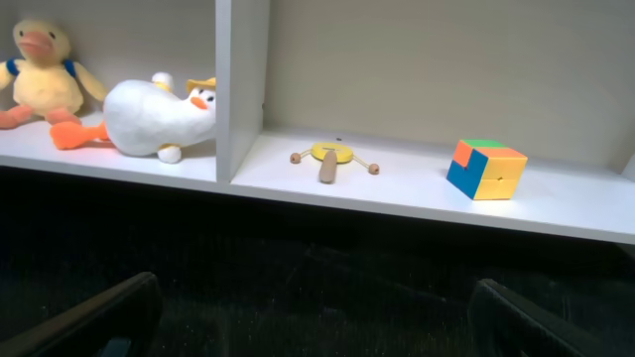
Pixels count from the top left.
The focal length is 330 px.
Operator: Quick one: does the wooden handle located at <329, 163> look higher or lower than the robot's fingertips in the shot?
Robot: higher
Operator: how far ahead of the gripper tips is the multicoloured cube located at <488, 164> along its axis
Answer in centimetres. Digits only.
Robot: 22.0
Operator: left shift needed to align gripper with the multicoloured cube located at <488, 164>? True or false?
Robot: false
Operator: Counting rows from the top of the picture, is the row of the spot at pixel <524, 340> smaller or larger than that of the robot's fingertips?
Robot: larger
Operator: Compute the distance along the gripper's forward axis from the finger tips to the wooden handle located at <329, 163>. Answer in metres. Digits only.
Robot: 0.256
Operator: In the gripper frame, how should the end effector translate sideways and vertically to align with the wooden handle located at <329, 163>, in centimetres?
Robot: right by 1.1, then down by 8.0
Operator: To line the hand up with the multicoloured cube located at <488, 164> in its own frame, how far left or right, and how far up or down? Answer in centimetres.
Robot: right by 16.6, then down by 6.2
